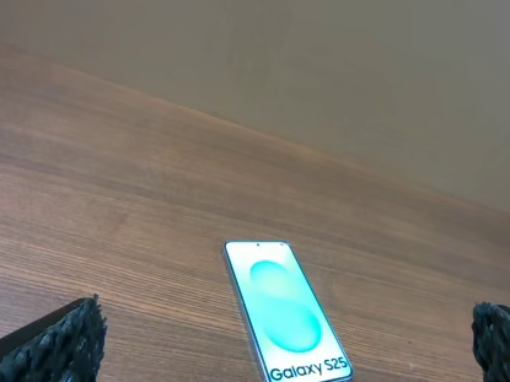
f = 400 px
How far sideways must you move the gripper to be aligned with the phone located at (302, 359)? 0.005 metres right
How far does the camera sit from the phone? 0.290 metres
To aim at the phone, must I shift up or down in what my camera sees? down
